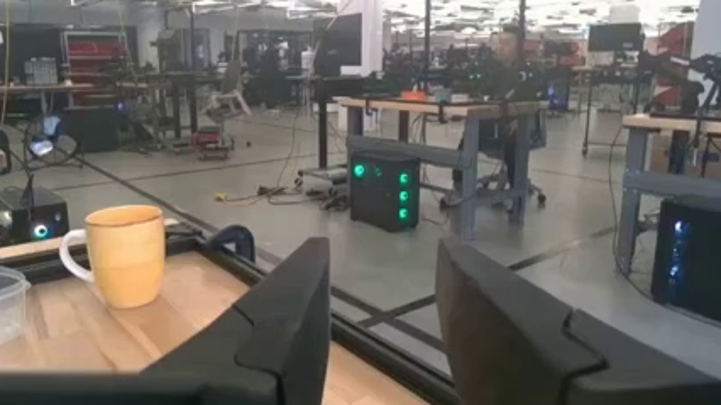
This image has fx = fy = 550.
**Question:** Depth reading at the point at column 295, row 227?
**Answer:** 3.79 metres

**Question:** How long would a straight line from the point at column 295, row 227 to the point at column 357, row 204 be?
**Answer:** 0.46 metres

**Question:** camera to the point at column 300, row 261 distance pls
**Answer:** 0.09 metres

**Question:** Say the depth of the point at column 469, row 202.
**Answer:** 3.62 metres

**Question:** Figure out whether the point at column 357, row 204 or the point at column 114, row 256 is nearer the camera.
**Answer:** the point at column 114, row 256

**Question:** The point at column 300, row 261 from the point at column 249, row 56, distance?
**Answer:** 5.51 metres

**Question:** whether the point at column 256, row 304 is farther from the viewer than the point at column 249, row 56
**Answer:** no

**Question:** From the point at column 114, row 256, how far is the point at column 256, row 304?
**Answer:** 0.58 metres

